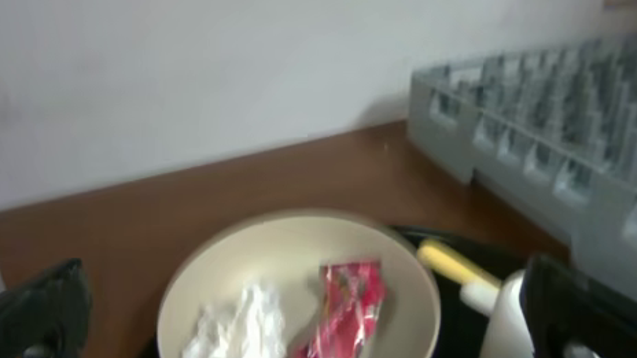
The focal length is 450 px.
the white tissue at column 239, row 338 lateral side: left
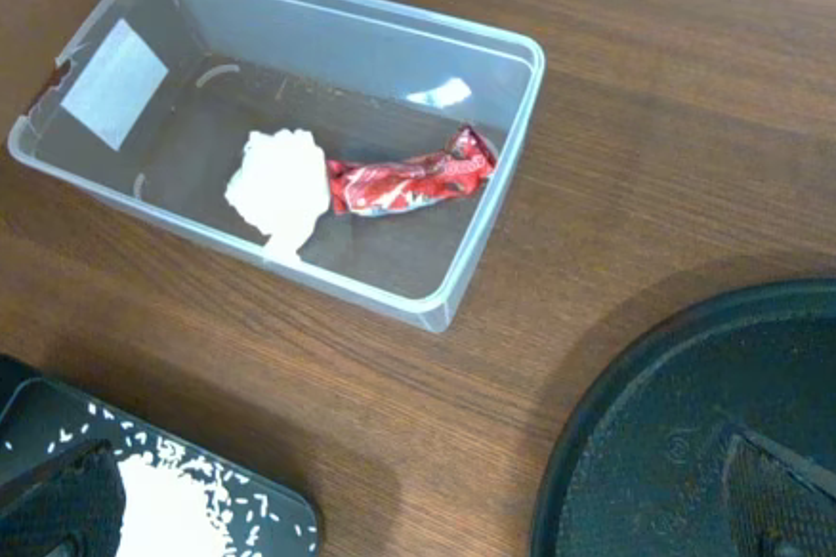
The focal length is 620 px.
the red wrapper at column 384, row 187 lateral side: left
